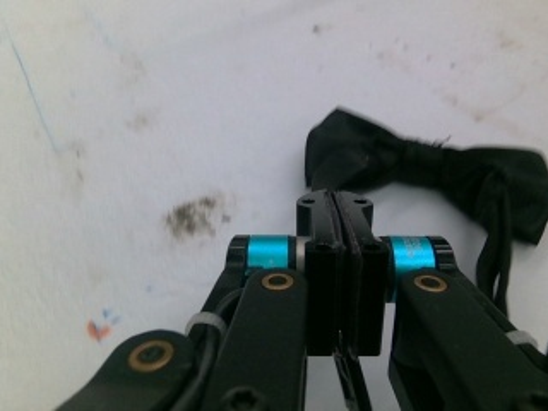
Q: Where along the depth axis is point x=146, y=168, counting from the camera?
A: 180 millimeters
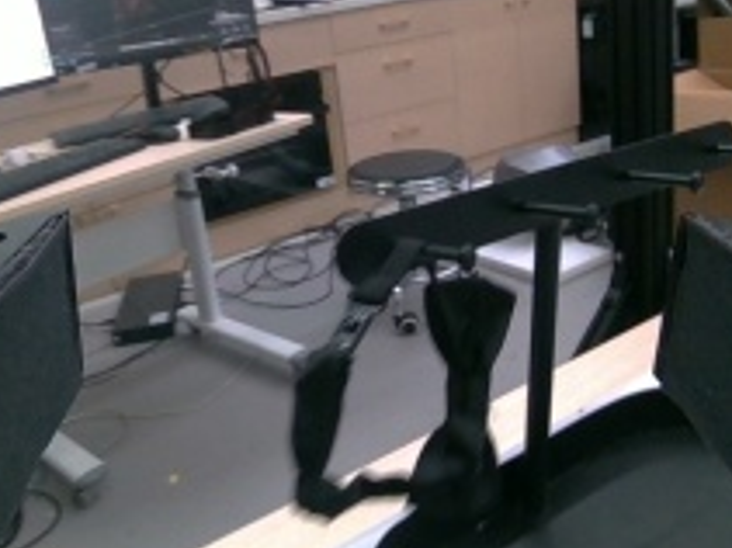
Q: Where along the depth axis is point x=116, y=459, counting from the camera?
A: 1646 millimeters
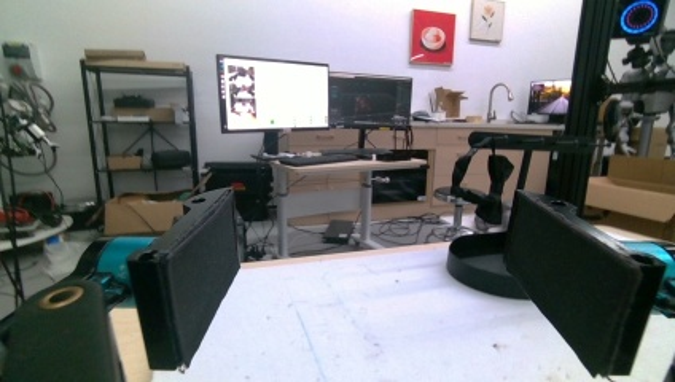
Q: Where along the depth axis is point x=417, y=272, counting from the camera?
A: 492 millimeters
